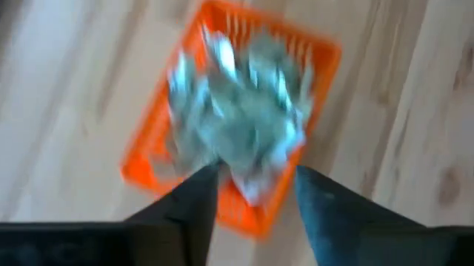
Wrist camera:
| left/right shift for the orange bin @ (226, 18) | left: 2.0 cm |
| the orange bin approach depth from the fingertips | 10.8 cm |
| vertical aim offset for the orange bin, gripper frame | up: 7.8 cm |
